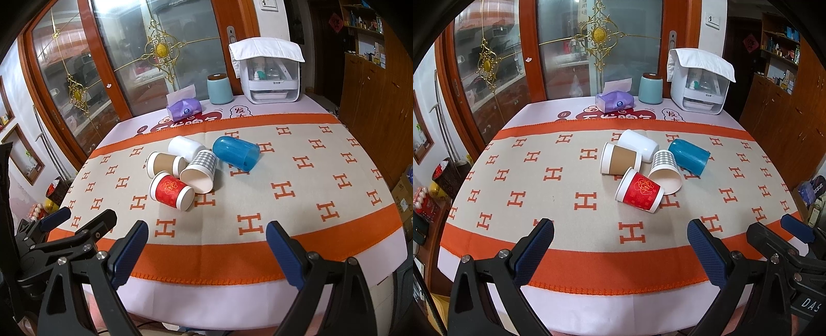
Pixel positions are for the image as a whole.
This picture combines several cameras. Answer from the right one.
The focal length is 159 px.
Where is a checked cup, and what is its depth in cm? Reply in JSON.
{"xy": [666, 169], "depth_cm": 29.9}
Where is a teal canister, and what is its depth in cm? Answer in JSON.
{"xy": [650, 88], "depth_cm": 61.3}
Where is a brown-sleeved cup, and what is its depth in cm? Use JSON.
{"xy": [621, 162], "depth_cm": 33.7}
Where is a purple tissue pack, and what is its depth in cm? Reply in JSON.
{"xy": [614, 102], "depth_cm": 57.9}
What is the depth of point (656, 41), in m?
0.56
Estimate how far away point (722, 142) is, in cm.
49.0
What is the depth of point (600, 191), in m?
0.34
